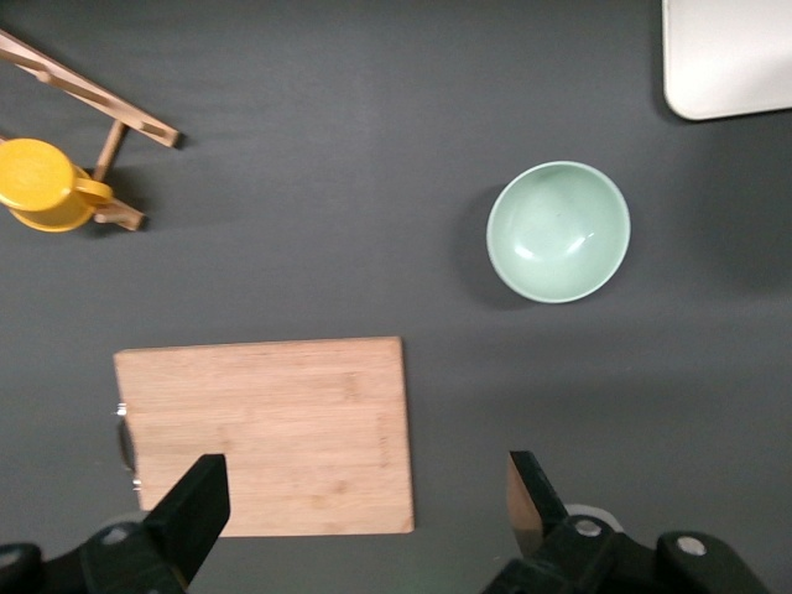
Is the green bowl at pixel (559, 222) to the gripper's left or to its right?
right

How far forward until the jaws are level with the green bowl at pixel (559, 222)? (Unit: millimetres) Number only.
350

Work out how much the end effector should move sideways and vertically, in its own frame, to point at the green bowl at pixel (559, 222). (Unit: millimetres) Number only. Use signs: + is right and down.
[178, -116]

